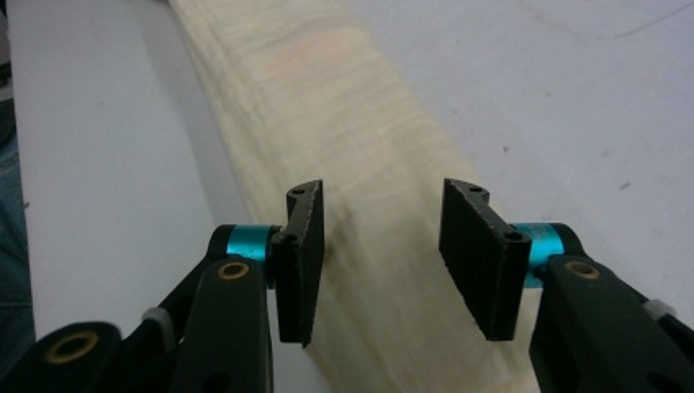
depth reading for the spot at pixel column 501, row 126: 15.0 centimeters
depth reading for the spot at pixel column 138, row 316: 13.4 centimeters
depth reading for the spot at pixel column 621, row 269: 12.1 centimeters
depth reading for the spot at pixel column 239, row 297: 6.0 centimeters
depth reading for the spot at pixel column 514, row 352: 9.2 centimeters
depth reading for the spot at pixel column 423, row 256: 10.9 centimeters
